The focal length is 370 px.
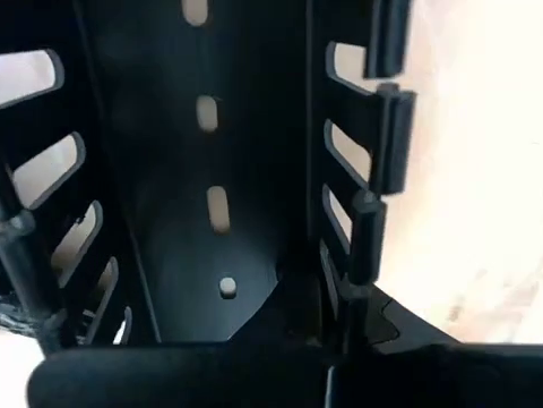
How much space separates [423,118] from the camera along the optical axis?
0.10 meters

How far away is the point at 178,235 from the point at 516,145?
10.3 cm

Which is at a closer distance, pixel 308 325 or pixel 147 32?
pixel 308 325

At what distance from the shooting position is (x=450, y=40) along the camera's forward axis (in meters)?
0.09

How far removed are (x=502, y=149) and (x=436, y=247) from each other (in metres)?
0.04

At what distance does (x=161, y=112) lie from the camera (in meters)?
0.09

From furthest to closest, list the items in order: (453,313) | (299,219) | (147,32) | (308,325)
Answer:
(453,313) > (299,219) > (147,32) > (308,325)

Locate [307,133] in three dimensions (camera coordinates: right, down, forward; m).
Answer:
(0.010, -0.019, 0.098)

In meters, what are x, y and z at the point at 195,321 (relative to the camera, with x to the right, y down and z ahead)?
(-0.025, 0.038, 0.120)

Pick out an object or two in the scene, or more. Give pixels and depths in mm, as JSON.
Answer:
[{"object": "rail", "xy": [207, 170], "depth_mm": 101}]

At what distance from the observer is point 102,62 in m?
0.09

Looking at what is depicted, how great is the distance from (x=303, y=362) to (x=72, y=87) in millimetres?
79

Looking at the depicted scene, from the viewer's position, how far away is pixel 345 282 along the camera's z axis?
0.08 meters

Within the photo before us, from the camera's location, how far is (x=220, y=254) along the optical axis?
0.11 meters

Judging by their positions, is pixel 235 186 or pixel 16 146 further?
pixel 235 186

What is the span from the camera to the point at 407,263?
0.12m

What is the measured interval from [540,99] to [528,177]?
2.4cm

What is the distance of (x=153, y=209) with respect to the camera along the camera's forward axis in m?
0.10
